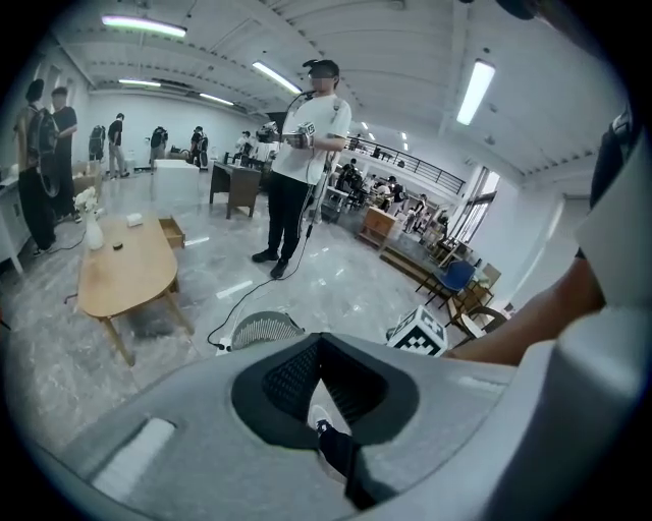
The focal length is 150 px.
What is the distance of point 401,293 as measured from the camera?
200.2 centimetres

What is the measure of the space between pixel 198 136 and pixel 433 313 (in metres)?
6.433

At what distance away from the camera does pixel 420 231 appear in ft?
14.192

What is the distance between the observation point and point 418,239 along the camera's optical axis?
4366 millimetres

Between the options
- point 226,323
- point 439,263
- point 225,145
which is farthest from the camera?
point 225,145

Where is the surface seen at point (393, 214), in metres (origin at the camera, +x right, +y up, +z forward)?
(1.886, 1.165, 3.769)

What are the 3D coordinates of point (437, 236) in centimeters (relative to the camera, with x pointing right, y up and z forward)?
(301.5, 56.7, 346.4)

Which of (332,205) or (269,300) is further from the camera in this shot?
(332,205)

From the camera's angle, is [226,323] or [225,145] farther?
[225,145]

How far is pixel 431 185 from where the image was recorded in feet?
11.561

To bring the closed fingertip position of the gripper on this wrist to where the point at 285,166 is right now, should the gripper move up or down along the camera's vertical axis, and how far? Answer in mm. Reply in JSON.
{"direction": "up", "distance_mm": 757}

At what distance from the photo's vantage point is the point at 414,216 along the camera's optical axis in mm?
3852

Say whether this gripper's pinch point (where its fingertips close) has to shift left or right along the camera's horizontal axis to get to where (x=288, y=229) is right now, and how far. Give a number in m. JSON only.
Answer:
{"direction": "left", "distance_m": 0.298}

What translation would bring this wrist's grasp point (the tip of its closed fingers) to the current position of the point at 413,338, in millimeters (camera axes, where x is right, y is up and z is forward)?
(123, -62, 78)

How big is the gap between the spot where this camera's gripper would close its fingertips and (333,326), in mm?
1204

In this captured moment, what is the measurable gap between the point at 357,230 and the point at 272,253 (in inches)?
94.27

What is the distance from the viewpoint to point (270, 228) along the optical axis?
144.8cm

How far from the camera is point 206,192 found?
8.929 ft

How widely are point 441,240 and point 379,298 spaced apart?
266.1 cm

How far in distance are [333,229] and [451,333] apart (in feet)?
9.034

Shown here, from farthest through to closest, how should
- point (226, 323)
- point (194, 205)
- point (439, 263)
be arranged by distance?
point (439, 263) > point (194, 205) > point (226, 323)

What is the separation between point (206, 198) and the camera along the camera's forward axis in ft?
8.038

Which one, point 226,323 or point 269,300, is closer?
point 226,323

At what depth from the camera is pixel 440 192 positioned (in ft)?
11.382

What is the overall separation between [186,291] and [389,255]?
9.959 feet

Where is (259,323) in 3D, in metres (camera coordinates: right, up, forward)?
(-0.343, -0.355, 0.771)

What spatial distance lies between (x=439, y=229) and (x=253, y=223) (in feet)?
14.980
